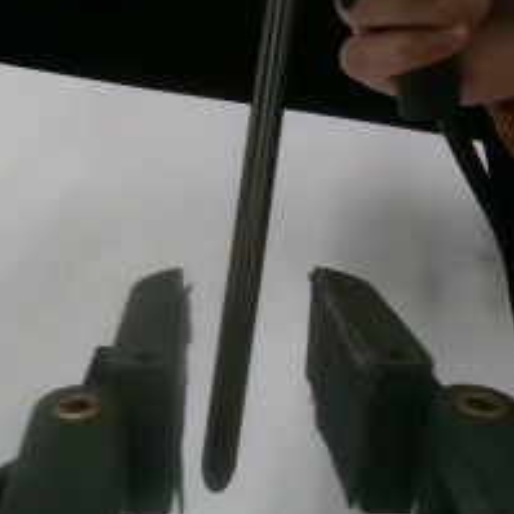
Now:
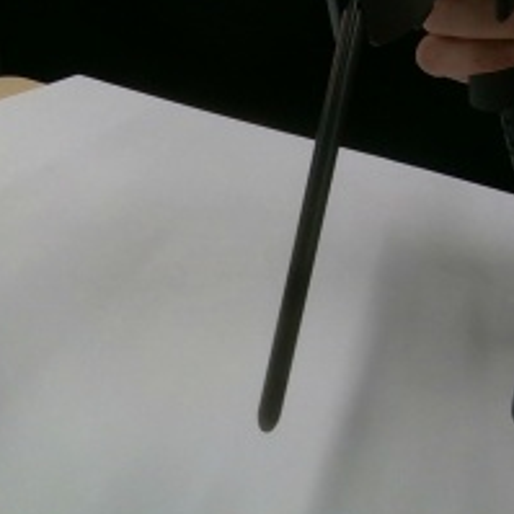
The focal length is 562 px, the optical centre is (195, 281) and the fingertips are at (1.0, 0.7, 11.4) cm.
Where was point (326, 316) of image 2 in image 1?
[286, 292]
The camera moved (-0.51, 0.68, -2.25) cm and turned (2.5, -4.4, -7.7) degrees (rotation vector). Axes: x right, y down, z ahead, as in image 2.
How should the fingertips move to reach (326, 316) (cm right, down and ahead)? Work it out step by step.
Same point in image 1: (286, 292)
Lens distortion: small
Corrected for the turn = (286, 292) rotated by (-2.5, 4.4, 7.7) degrees = (327, 332)
Disparity in y = 332 - 316 = 16 px
Pixels from centre = 332 - 281 = 51 px
Depth = (focal length * move down - pixels from centre * move ahead) / disparity = (562 * 0.68 - 51 * (-2.25)) / 16 = (382.16 - (-114.75)) / 16 = 496.91 / 16 = 31.1 cm
Right of the camera = (x - centre x) * depth / focal length = (326 - 195) * 31.1 / 562 = 7.2 cm
Down from the camera = (y - centre y) * depth / focal length = (316 - 281) * 31.1 / 562 = 1.9 cm
From the fingertips = (right, down, depth) - fingertips = (7.2, 1.9, 31.1) - (1.0, 0.7, 11.4) = (6.2, 1.2, 19.7) cm
Would the fingertips close on that exact spot? no
